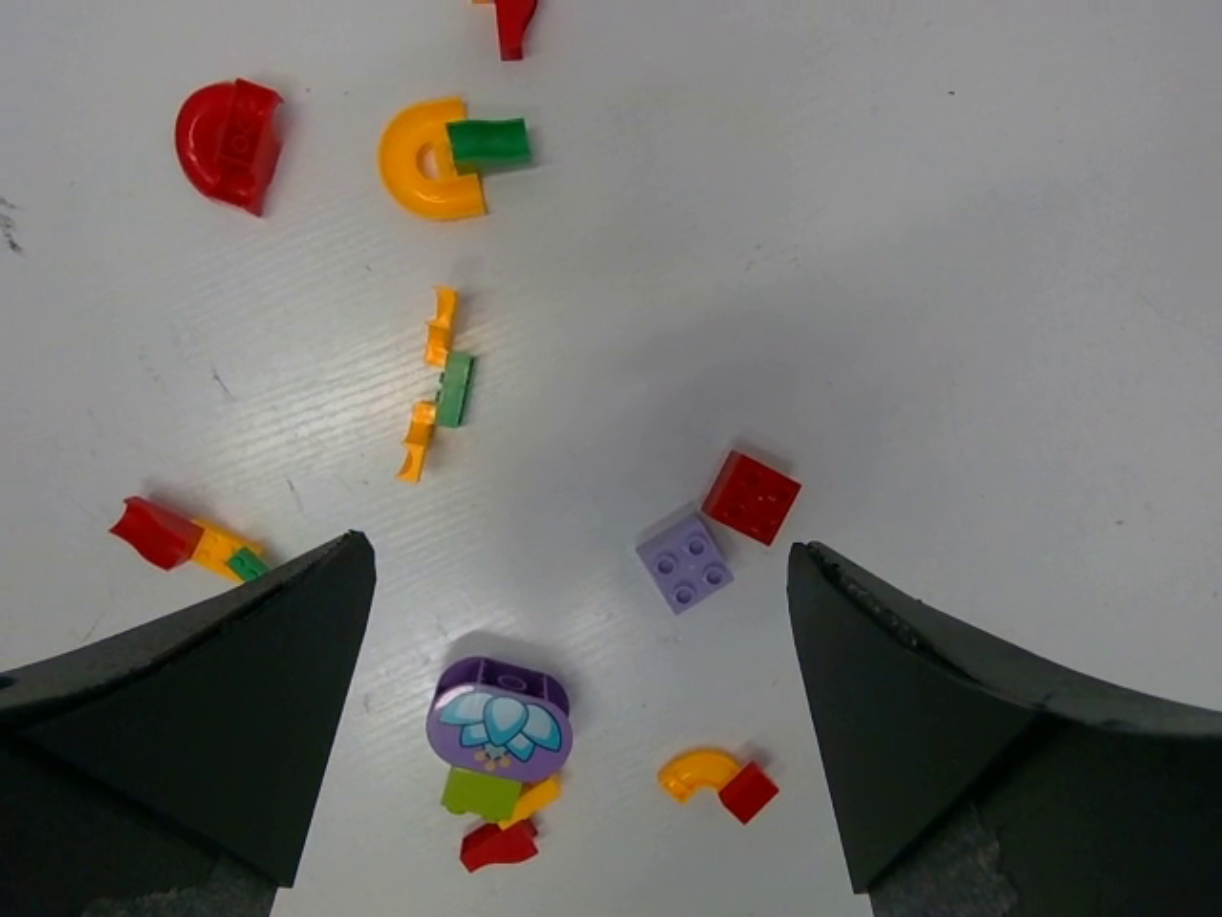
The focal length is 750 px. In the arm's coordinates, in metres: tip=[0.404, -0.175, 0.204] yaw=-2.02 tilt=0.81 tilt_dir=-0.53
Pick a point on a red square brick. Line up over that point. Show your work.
Red square brick: pixel (753, 497)
Where the gripper would land: (559, 470)
Offset right in the image ≈ 0.086 m
Offset up in the image ≈ -0.010 m
Image right, in the arm's axes = (cos(yaw), sin(yaw)) = (cos(-2.02), sin(-2.02)) = (-0.434, -0.901)
Image up, in the arm's axes = (-sin(yaw), cos(yaw)) = (0.901, -0.434)
Move = offset right × image right + offset up × image up = 0.086 × (-0.434, -0.901) + (-0.010) × (0.901, -0.434) = (-0.046, -0.073) m
New position = tip + move = (0.404, -0.175) + (-0.046, -0.073) = (0.358, -0.248) m
Distance to move = √((-0.046)² + (-0.073)²) = 0.086 m
Lined up to begin with (within 0.02 m)? 0.086 ≥ 0.02, so no
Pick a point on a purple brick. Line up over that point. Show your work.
Purple brick: pixel (684, 562)
Where the gripper would land: (559, 470)
Offset right in the image ≈ 0.055 m
Offset up in the image ≈ -0.039 m
Image right, in the arm's axes = (cos(yaw), sin(yaw)) = (cos(-2.02), sin(-2.02)) = (-0.434, -0.901)
Image up, in the arm's axes = (-sin(yaw), cos(yaw)) = (0.901, -0.434)
Move = offset right × image right + offset up × image up = 0.055 × (-0.434, -0.901) + (-0.039) × (0.901, -0.434) = (-0.059, -0.033) m
New position = tip + move = (0.404, -0.175) + (-0.059, -0.033) = (0.345, -0.208) m
Distance to move = √((-0.059)² + (-0.033)²) = 0.068 m
Lined up to begin with (within 0.02 m)? 0.068 ≥ 0.02, so no
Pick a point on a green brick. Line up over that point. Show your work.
Green brick: pixel (472, 793)
Where the gripper would land: (559, 470)
Offset right in the image ≈ -0.036 m
Offset up in the image ≈ -0.139 m
Image right, in the arm's axes = (cos(yaw), sin(yaw)) = (cos(-2.02), sin(-2.02)) = (-0.434, -0.901)
Image up, in the arm's axes = (-sin(yaw), cos(yaw)) = (0.901, -0.434)
Move = offset right × image right + offset up × image up = -0.036 × (-0.434, -0.901) + (-0.139) × (0.901, -0.434) = (-0.110, 0.093) m
New position = tip + move = (0.404, -0.175) + (-0.110, 0.093) = (0.294, -0.082) m
Distance to move = √((-0.110)² + 0.093²) = 0.144 m
Lined up to begin with (within 0.02 m)? 0.144 ≥ 0.02, so no
